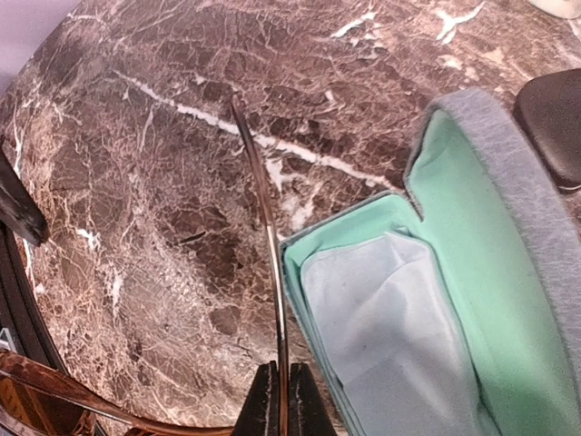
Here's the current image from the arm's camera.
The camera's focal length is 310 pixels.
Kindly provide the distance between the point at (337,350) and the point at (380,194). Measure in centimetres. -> 7.1 centimetres
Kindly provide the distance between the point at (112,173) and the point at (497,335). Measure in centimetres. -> 24.1 centimetres
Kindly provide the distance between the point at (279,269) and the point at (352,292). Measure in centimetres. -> 3.9 centimetres
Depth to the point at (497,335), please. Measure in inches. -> 3.6 inches
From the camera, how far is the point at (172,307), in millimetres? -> 162 millimetres
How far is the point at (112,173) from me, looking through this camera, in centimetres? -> 20.0 centimetres
